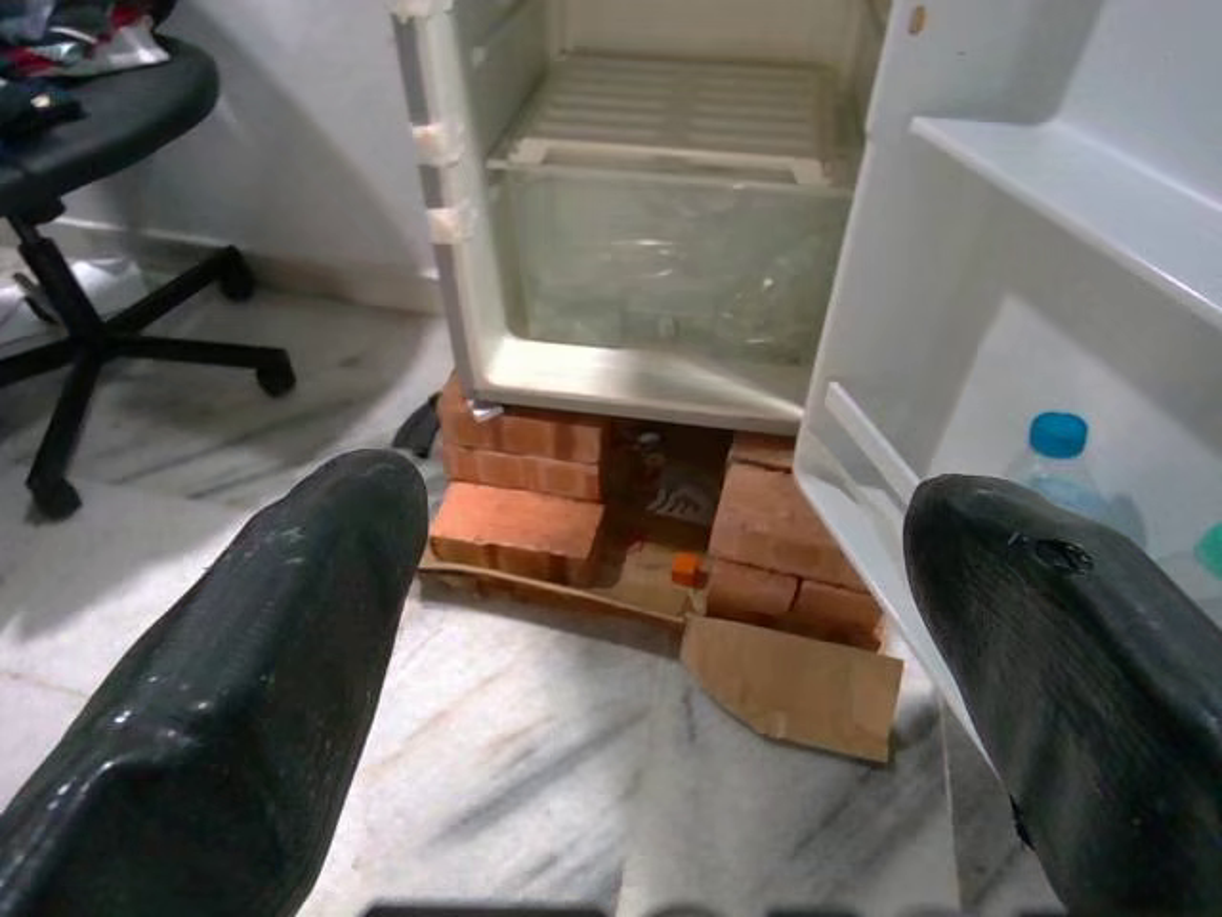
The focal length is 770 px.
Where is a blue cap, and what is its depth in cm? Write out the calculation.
Pixel: (1058, 434)
Edges: (1030, 435), (1087, 435)
Apparent size = 1087 - 1030 = 57 px
Actual size ≈ 3.1 cm
Distance from the camera = focal length * actual size / apparent size = 770 * 3.1 / 57 = 41.9 cm
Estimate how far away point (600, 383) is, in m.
0.897
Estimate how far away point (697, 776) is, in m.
0.824
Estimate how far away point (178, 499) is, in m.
1.072
